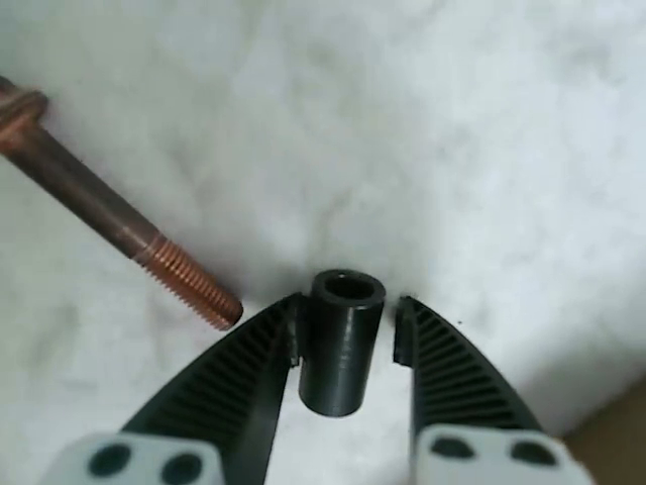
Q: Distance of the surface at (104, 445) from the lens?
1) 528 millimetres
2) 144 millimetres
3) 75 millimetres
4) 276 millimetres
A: 3
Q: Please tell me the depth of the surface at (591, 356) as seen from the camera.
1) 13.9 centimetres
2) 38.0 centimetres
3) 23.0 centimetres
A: 1
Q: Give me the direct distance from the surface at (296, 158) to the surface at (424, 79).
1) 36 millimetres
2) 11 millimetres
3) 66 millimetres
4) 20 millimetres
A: 1
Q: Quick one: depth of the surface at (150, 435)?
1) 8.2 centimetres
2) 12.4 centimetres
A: 1
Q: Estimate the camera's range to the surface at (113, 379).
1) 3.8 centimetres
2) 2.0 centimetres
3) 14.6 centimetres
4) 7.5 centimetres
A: 3
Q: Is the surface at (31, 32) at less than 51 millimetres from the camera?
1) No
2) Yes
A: 1
